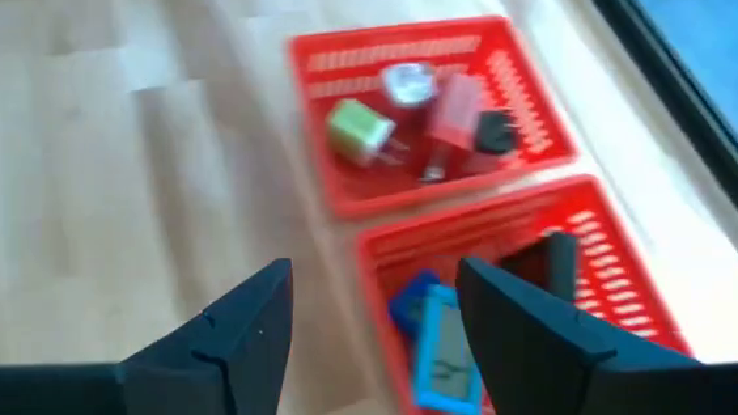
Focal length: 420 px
Q: Given a maximum fingertip travel of 6 centimeters, is the small display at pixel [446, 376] out of reach of the gripper? Return a boolean.
A: True
Q: Estimate from the photo: is the red basket at pixel [470, 45] more than 20 centimeters from the gripper's fingertips in a straight line? Return a boolean.
A: True
